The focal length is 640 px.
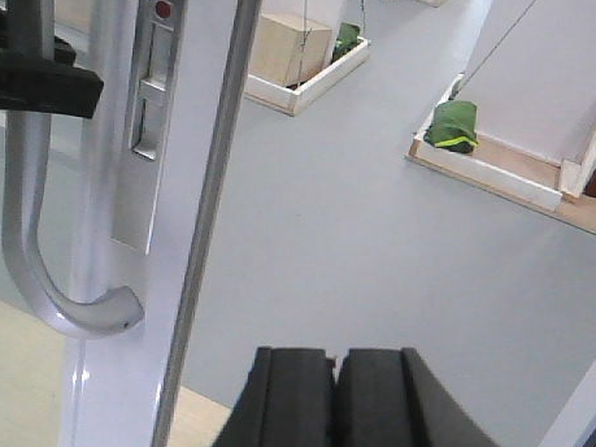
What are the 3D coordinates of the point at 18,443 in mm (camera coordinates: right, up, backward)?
(-481, -381, -1148)

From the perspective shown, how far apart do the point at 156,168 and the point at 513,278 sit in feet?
6.076

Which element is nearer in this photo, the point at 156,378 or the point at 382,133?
the point at 156,378

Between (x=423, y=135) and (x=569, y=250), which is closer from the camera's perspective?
(x=569, y=250)

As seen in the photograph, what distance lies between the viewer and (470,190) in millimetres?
2467

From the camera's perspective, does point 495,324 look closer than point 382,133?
Yes

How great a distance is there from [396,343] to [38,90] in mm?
1465

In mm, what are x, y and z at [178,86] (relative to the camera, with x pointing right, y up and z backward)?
(-58, 67, -319)

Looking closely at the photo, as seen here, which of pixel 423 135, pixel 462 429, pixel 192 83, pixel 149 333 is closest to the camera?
pixel 462 429

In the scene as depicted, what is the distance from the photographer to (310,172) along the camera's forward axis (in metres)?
2.291

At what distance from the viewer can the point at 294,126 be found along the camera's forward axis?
8.497 ft

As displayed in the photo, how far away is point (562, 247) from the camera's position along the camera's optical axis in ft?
7.423

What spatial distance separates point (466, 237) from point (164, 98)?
1.949 meters

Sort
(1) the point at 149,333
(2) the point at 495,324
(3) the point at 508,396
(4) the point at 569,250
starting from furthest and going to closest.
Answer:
(4) the point at 569,250 > (2) the point at 495,324 > (3) the point at 508,396 > (1) the point at 149,333

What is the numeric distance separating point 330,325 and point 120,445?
118.1 centimetres

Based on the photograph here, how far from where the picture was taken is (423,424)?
0.087 metres

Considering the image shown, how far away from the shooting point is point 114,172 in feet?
1.192

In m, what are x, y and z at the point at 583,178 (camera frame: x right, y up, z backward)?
(1.202, 0.189, -2.643)

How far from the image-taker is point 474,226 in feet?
7.329

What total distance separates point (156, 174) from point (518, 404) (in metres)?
1.433

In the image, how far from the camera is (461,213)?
2.291 metres

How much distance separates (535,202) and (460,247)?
0.591 meters

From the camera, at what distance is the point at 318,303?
1689 mm
